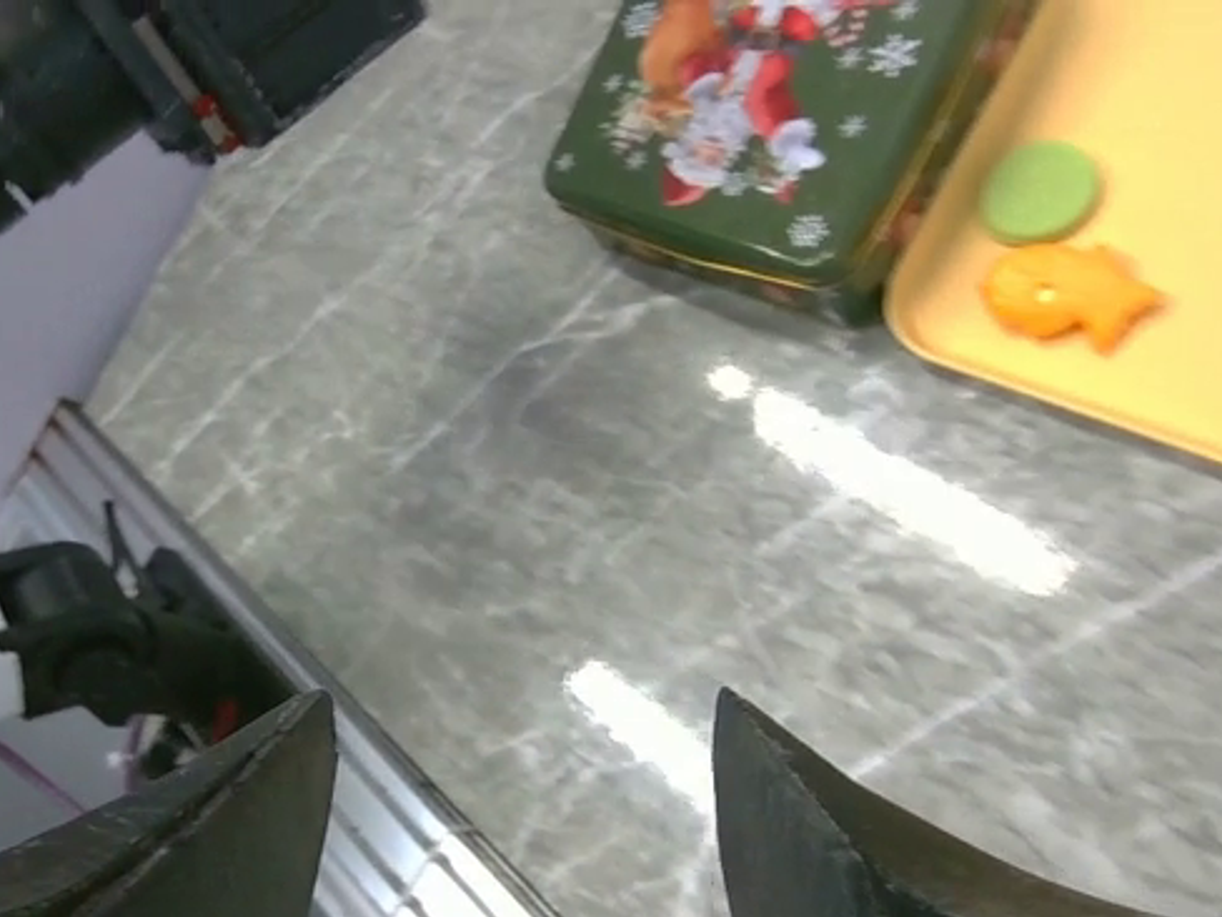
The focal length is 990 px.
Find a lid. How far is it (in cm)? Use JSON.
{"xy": [752, 136], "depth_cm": 42.1}
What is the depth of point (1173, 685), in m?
0.364
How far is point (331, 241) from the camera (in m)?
0.641
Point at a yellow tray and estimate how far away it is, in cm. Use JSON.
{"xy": [1193, 98], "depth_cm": 39.1}
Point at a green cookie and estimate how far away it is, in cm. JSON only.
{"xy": [1042, 189], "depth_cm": 41.0}
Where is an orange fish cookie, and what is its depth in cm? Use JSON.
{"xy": [1047, 289], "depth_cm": 39.6}
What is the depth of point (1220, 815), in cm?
35.0
